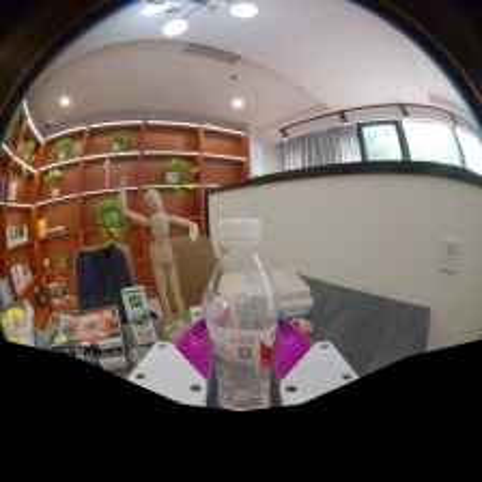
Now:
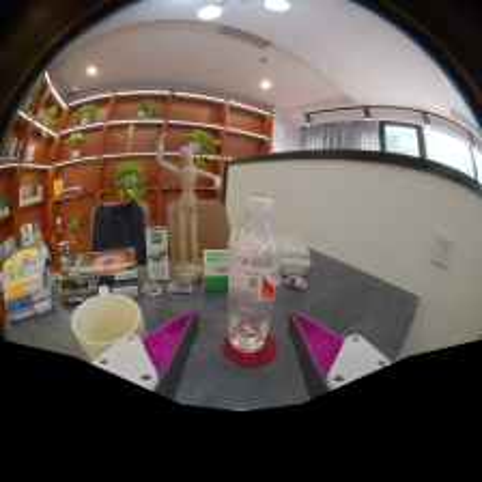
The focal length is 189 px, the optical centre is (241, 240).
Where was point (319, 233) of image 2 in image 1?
[315, 259]
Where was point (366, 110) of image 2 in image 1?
[342, 115]
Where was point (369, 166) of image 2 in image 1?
[362, 179]
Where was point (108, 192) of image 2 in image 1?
[91, 231]
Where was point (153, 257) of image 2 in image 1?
[136, 321]
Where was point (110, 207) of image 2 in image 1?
[91, 252]
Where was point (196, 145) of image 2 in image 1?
[174, 175]
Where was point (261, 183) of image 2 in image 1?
[245, 211]
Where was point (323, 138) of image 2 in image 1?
[302, 152]
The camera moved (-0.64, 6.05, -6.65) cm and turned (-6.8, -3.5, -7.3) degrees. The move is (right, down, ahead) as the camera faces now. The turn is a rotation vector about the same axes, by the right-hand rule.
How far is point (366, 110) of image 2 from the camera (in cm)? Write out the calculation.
Match in image 1: (342, 115)
Lens distortion: too large to triangulate
Depth by eye: about 156.9 cm
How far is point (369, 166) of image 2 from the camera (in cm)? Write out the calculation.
Match in image 1: (362, 179)
Lens distortion: too large to triangulate
Depth by eye: about 50.1 cm
